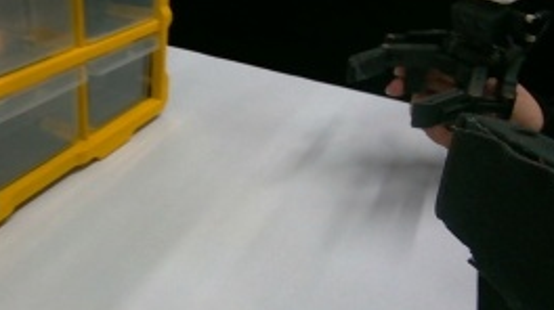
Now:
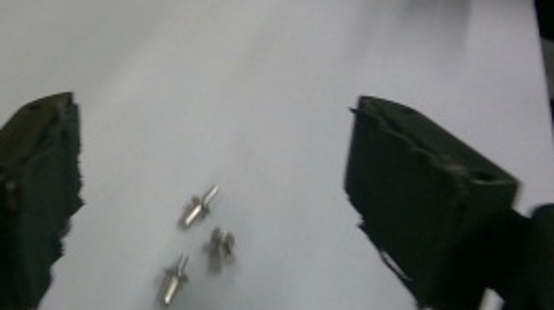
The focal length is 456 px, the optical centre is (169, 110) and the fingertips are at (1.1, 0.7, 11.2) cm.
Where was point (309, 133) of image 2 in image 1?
[289, 303]
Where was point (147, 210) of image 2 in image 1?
out of view
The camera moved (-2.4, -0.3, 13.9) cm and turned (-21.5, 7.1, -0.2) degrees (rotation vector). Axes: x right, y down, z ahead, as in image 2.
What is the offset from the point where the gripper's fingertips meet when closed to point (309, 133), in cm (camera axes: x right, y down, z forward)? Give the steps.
Match in image 1: (289, 303)
Lens distortion: small
Corrected for the turn = (289, 303) rotated by (21.5, -7.1, 0.2) degrees = (222, 119)
Disparity in x = 222 - 309 = -87 px
Pixels from centre = 222 - 169 = 53 px
Depth = (focal length * move right - pixels from centre * move ahead) / disparity = (456 * (-2.4) - 53 * 13.9) / (-87) = (-1094.4 - 736.7) / (-87) = -1831.1 / (-87) = 21.0 cm
Right of the camera = (x - centre x) * depth / focal length = (309 - 169) * 21.0 / 456 = 6.4 cm
Down from the camera = (y - centre y) * depth / focal length = (133 - 110) * 21.0 / 456 = 1.1 cm
Offset = (right, down, depth) - fingertips = (6.4, 1.1, 21.0) - (1.1, 0.7, 11.2) = (5.3, 0.4, 9.8) cm
Is that point where the fingertips would close? no
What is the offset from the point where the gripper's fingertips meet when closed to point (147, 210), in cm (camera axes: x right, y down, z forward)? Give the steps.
Match in image 1: out of view, so can't triangulate
Depth by eye ~ 17.3 cm
Right of the camera = (x - centre x) * depth / focal length = (147 - 169) * 17.3 / 456 = -0.8 cm
Down from the camera = (y - centre y) * depth / focal length = (210 - 110) * 17.3 / 456 = 3.8 cm
Offset = (right, down, depth) - fingertips = (-0.8, 3.8, 17.3) - (1.1, 0.7, 11.2) = (-1.9, 3.1, 6.1) cm
Is that point where the fingertips would close? no
